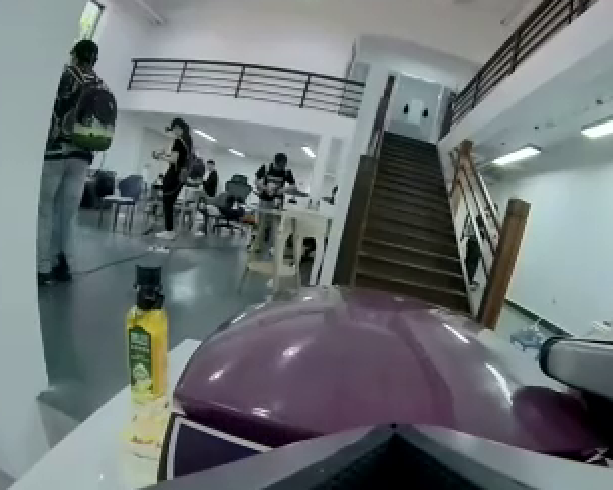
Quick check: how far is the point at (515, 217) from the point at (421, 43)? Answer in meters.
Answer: The distance is about 5.495 m.
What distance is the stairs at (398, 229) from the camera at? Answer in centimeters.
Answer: It's about 353.8 cm away.
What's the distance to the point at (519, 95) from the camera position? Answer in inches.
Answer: 97.3 in or so.
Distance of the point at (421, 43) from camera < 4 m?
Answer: no
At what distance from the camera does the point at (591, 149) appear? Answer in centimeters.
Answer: Approximately 260.3 cm.
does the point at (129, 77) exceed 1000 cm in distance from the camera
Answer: no
